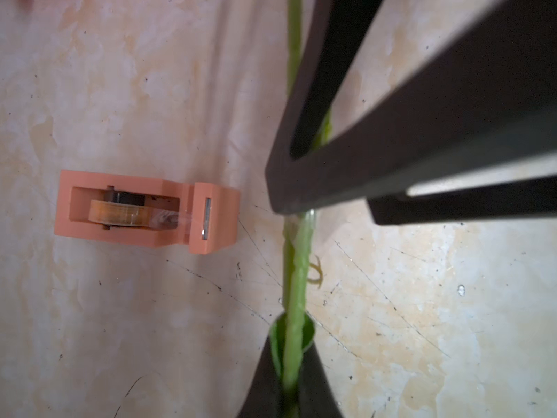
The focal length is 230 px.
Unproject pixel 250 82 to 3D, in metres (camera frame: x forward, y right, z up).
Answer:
(0.206, -0.024, 0.103)

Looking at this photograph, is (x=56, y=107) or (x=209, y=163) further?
(x=56, y=107)

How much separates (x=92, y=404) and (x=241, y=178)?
0.785ft

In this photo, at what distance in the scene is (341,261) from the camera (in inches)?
7.53

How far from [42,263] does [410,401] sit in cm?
34.8

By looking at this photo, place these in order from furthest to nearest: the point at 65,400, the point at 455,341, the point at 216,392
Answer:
the point at 65,400 > the point at 216,392 > the point at 455,341

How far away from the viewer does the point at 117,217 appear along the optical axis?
15.6cm

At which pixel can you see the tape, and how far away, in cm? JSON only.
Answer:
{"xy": [146, 212], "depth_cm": 16.2}

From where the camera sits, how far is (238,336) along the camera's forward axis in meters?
0.20

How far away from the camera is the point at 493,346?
6.79 inches

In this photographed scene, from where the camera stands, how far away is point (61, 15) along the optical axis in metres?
0.24

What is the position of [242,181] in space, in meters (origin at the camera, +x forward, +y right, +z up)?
(0.205, -0.031, 0.022)

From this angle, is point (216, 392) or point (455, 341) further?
point (216, 392)

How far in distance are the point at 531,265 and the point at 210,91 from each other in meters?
0.29

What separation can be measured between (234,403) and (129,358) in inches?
4.05

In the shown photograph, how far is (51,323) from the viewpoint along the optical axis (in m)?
0.23

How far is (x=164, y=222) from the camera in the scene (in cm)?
16.7

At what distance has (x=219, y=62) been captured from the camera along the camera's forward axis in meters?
0.21
